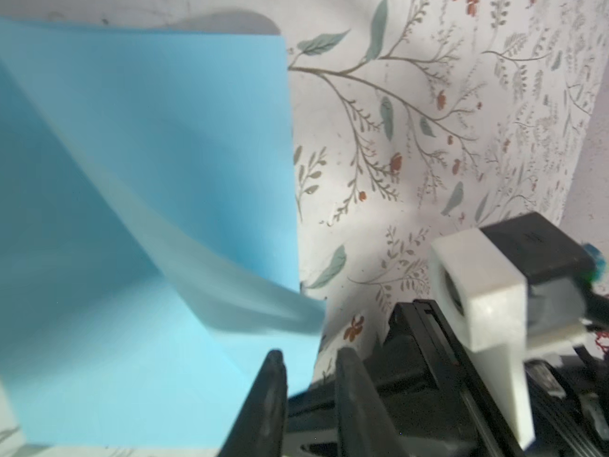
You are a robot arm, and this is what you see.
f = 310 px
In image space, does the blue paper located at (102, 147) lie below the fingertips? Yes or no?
no
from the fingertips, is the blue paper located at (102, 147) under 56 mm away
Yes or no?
no
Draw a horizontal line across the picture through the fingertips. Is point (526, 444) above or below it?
below
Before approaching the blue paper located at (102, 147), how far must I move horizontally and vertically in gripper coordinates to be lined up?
left by 56 mm and up by 58 mm
